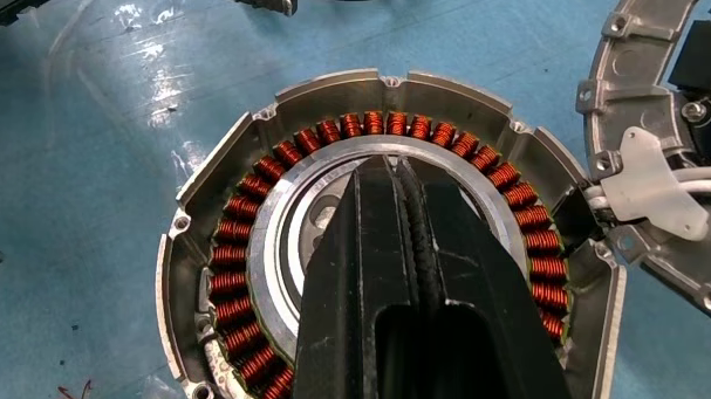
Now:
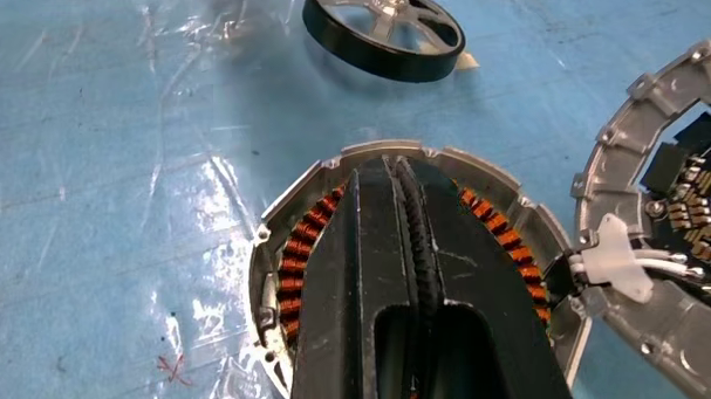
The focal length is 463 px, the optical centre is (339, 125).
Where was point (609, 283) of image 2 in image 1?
[644, 219]
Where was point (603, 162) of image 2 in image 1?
[614, 61]
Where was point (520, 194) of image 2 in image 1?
[512, 119]
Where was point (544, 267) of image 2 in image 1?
[551, 205]
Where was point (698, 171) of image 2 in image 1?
out of view
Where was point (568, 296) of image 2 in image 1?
[590, 240]
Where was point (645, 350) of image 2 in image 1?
[710, 305]
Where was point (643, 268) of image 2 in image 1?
[690, 194]
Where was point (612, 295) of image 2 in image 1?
[648, 233]
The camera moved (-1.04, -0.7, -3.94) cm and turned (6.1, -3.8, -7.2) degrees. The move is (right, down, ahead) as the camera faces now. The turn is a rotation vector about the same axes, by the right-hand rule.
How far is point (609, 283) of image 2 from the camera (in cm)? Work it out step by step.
Match in image 1: (644, 219)
Lens distortion: small
Without the rotation = (644, 219) rotated by (-6.1, 3.8, 7.2) degrees = (683, 321)
Shift in x = 683 − 609 = 74 px
Pixels from centre = 683 − 339 = 344 px
Depth = (focal length × move right − pixels from centre × move ahead) ÷ shift = (463 × (-1.04) − 344 × (-3.94)) ÷ 74 = (-481.52 − (-1355.36)) ÷ 74 = 873.84 ÷ 74 = 11.8 cm
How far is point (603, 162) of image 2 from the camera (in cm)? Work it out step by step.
Match in image 1: (614, 61)
Lens distortion: small
Without the rotation = (614, 61) rotated by (-6.1, 3.8, 7.2) degrees = (659, 147)
Shift in x = 659 − 603 = 56 px
Pixels from centre = 659 − 339 = 320 px
Depth = (focal length × move right − pixels from centre × move ahead) ÷ shift = (463 × (-1.04) − 320 × (-3.94)) ÷ 56 = (-481.52 − (-1260.8)) ÷ 56 = 779.28 ÷ 56 = 13.9 cm
